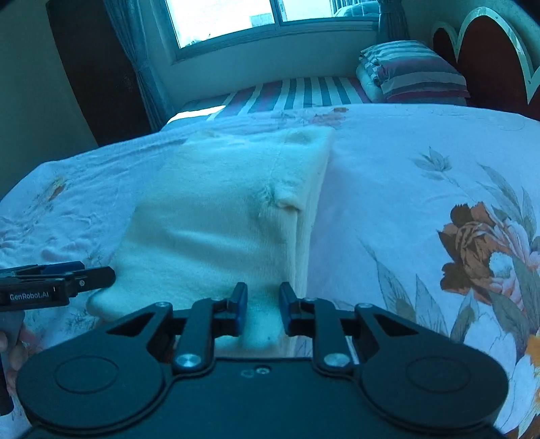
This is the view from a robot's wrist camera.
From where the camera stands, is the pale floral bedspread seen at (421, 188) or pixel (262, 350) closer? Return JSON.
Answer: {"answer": "pixel (262, 350)"}
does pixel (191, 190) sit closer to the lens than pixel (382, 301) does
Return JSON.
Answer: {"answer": false}
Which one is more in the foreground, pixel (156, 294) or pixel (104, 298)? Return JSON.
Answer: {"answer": "pixel (156, 294)"}
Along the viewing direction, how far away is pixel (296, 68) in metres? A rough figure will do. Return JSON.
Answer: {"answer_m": 1.59}
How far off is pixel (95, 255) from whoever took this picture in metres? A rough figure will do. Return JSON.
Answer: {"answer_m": 0.26}
